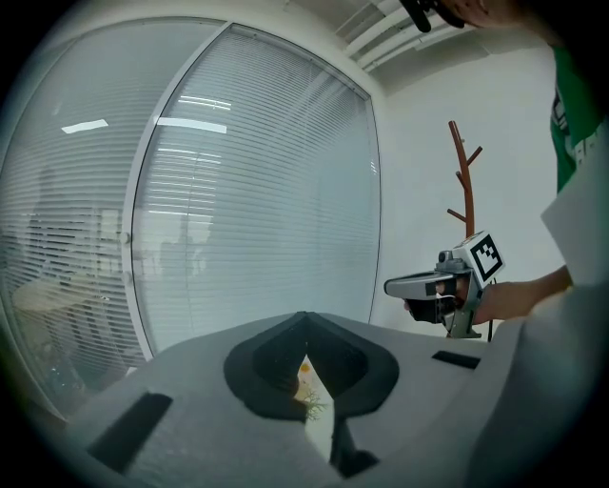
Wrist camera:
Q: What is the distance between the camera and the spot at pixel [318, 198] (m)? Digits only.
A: 0.580
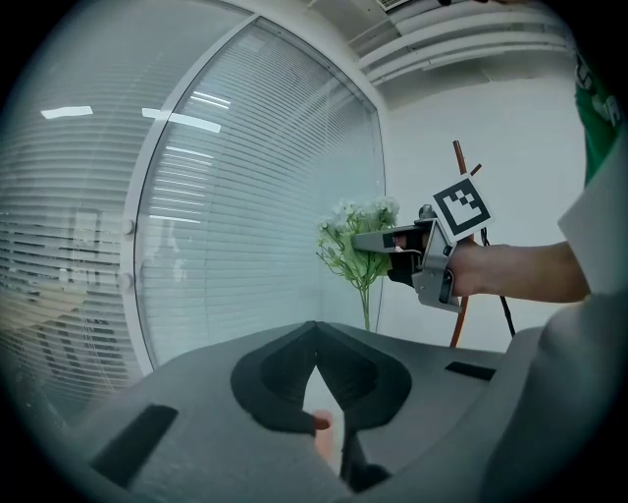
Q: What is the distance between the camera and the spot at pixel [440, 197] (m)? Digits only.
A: 0.130
